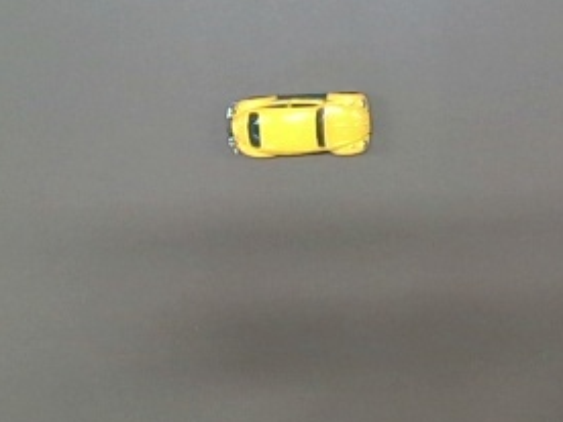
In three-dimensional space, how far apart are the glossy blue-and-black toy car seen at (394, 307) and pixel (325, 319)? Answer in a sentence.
No glossy blue-and-black toy car in view, so I can't say.
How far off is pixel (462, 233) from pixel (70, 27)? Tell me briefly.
Around 13.7 inches, point to point.
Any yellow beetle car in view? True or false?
True.
